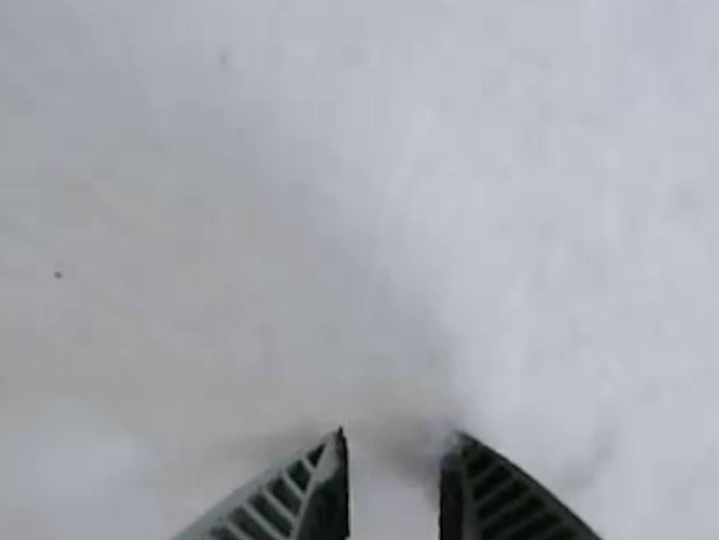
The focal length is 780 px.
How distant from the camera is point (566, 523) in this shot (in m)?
0.099

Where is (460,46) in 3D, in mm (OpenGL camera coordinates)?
(14, 31, -111)

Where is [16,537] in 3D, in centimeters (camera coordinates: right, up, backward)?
(-5.7, -4.5, -13.3)

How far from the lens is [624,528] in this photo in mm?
125

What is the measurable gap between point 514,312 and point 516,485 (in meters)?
0.026

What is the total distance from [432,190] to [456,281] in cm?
1.4

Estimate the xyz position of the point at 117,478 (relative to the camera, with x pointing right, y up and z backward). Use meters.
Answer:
(-0.039, -0.034, -0.129)

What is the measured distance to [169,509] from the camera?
130 millimetres

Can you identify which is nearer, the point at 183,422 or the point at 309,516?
the point at 309,516

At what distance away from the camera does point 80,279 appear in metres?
0.121

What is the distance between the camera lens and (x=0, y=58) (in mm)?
115

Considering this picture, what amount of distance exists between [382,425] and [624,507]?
4.2 cm

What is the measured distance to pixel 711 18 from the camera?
0.108 meters

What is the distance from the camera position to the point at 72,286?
0.400ft

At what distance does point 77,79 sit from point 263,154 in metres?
0.028

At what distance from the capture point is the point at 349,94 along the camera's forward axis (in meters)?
0.113

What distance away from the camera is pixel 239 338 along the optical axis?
12.2 cm

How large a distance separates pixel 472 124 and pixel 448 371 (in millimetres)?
38

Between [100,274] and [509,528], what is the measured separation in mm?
70
